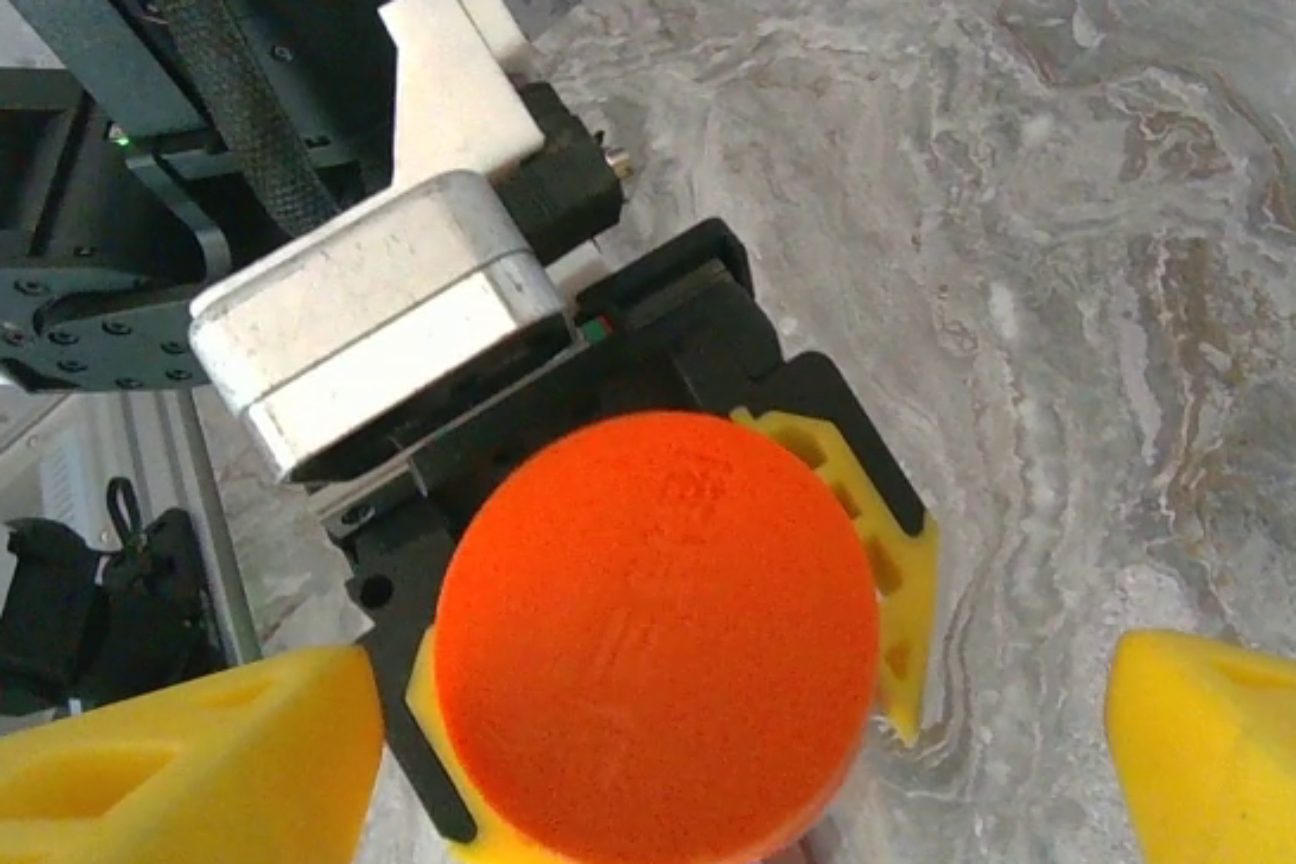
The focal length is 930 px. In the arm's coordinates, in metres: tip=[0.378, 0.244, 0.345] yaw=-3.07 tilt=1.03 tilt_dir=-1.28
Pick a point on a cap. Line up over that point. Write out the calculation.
Cap: at (653, 639)
Going straight down, the gripper lands at: (755, 688)
Error right in the picture ≈ -0.010 m
Error up in the picture ≈ 0.005 m
Picture right, in the arm's axes = (cos(yaw), sin(yaw)) = (cos(-3.07), sin(-3.07)) = (-0.997, -0.072)
Picture up, in the arm's axes = (-sin(yaw), cos(yaw)) = (0.072, -0.997)
Move = error right · picture right + error up · picture up = -0.010 · (-0.997, -0.072) + 0.005 · (0.072, -0.997) = (0.010, -0.004) m
Target = tip + move = (0.378, 0.244) + (0.010, -0.004) = (0.388, 0.240) m
Distance to move = √(0.010² + (-0.004)²) = 0.011 m
Lined up before the move (within 0.02 m)? 0.011 < 0.02, so yes
